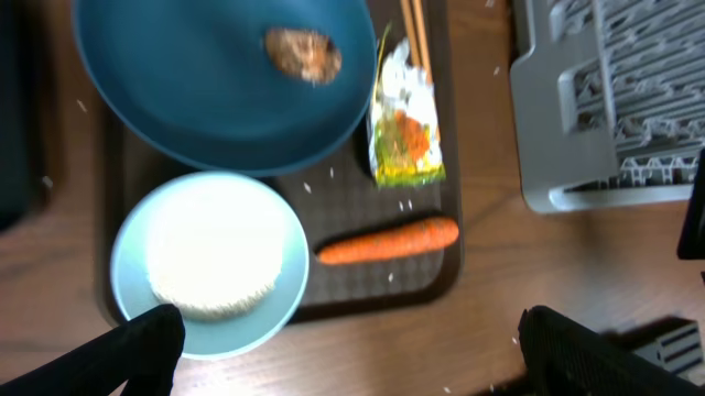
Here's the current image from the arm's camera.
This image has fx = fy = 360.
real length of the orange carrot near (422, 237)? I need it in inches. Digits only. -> 5.1
